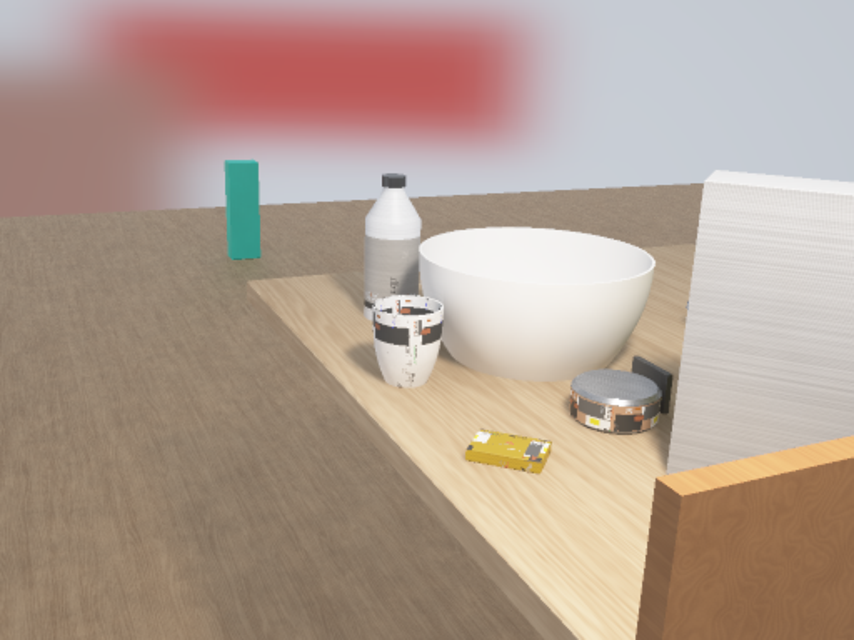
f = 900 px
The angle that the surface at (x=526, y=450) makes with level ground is 1 deg.
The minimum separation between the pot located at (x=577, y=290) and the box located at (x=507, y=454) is 13.7 centimeters.
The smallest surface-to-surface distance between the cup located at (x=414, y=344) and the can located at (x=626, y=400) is 14.0 centimeters.
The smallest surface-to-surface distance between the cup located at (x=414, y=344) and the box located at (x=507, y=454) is 12.5 centimeters.
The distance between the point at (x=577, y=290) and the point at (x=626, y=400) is 12.5 centimeters.
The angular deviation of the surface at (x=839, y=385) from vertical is 0 deg.
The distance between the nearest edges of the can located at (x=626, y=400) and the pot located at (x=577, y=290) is 3.4 centimeters.
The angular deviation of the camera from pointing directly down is 72 deg.
